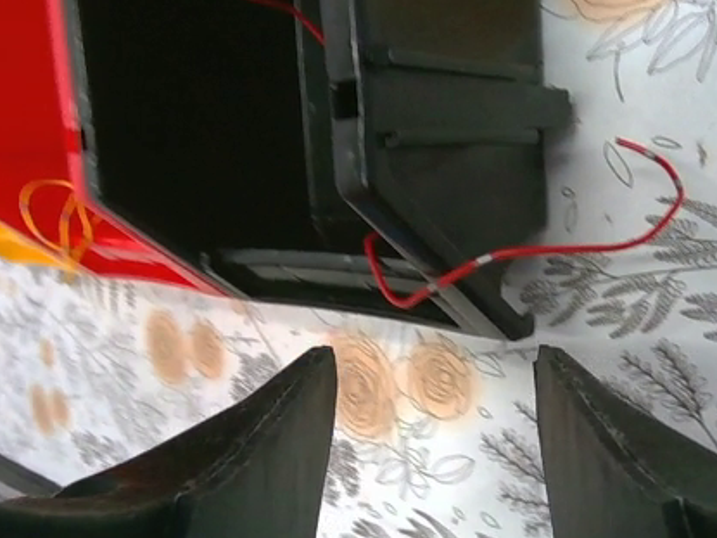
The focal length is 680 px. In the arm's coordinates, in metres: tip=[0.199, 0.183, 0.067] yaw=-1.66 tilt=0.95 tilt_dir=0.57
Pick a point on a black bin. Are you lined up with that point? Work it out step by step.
Black bin: at (254, 147)
Where the gripper would land if lowered straight down: (524, 334)
Offset right in the image ≈ -0.106 m
Offset up in the image ≈ 0.048 m
Image right, in the arm's axes = (cos(yaw), sin(yaw)) = (cos(-1.66), sin(-1.66)) = (-0.089, -0.996)
Image up, in the arm's axes = (-sin(yaw), cos(yaw)) = (0.996, -0.089)
Move = offset right · image right + offset up · image up = -0.106 · (-0.089, -0.996) + 0.048 · (0.996, -0.089) = (0.057, 0.101) m
Goal = tip + move = (0.199, 0.183) + (0.057, 0.101) = (0.256, 0.284) m
Distance to move = √(0.057² + 0.101²) = 0.116 m
Lined up (within 0.02 m)? 0.116 ≥ 0.02, so no
